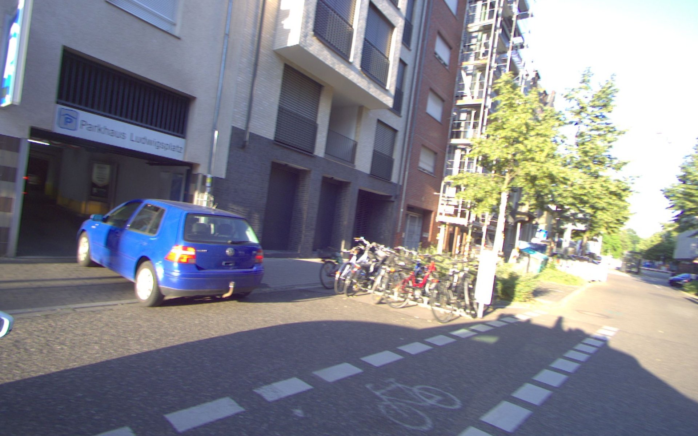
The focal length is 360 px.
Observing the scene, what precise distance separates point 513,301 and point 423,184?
9.72 meters

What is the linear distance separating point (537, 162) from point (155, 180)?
37.2 ft

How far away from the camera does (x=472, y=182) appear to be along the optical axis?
439 inches

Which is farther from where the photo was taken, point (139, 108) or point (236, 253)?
point (139, 108)

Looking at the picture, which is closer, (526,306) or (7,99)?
(7,99)

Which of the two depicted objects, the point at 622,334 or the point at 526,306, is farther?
the point at 526,306

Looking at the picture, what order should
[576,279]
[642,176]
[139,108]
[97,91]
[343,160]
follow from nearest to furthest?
[97,91]
[139,108]
[343,160]
[642,176]
[576,279]

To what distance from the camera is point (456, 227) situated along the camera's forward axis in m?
23.1

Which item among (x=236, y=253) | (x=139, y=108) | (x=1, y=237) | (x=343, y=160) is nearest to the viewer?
(x=236, y=253)

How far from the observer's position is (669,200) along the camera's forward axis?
95.2ft

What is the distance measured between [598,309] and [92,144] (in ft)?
45.4

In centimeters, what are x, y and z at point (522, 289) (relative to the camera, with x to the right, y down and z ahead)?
(462, 158, 962)

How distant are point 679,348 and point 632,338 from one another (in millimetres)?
696

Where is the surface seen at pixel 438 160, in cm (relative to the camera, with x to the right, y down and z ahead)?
(478, -353, 1952)

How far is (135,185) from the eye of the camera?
11.5 metres

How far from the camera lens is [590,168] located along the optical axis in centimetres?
1812

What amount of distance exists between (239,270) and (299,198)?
7155 millimetres

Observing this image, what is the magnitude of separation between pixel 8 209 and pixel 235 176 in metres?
4.55

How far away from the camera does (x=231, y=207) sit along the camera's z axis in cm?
963

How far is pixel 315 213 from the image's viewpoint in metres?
12.2

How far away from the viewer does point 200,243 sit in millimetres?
4812

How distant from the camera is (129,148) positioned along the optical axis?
25.2ft

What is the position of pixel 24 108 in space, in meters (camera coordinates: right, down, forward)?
(-5.59, -1.97, 6.15)
